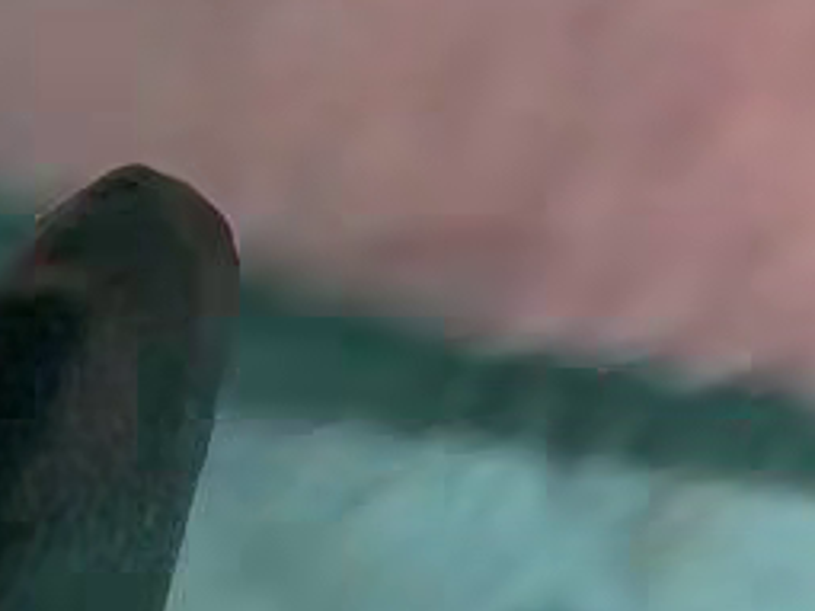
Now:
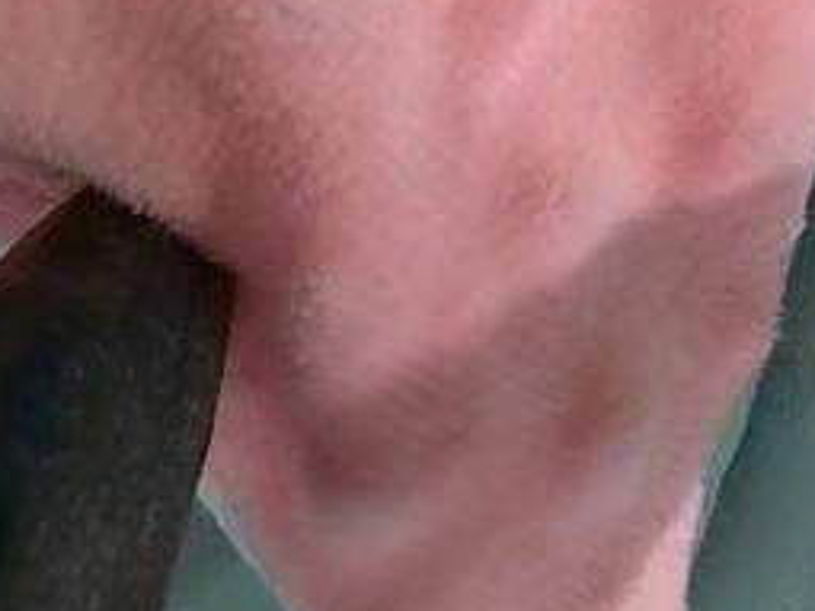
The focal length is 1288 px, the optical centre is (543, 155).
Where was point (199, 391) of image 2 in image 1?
on the gripper
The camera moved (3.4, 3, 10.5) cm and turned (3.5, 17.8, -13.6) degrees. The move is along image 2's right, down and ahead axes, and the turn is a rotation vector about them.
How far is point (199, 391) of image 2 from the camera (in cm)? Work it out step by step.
Match in image 1: it moves with the camera, so can't triangulate
Depth by eye ≈ 8.8 cm
